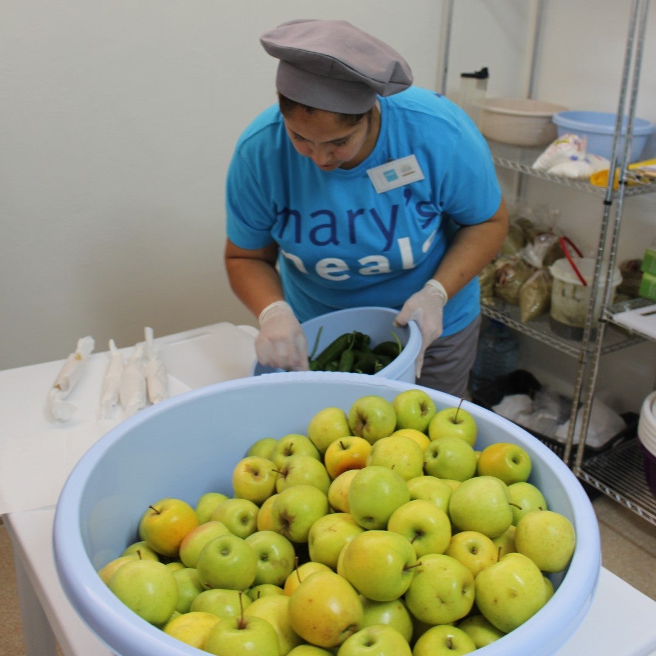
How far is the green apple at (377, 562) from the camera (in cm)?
64.8
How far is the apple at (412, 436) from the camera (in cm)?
86.6
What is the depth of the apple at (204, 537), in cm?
76.2
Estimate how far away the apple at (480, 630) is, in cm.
65.9
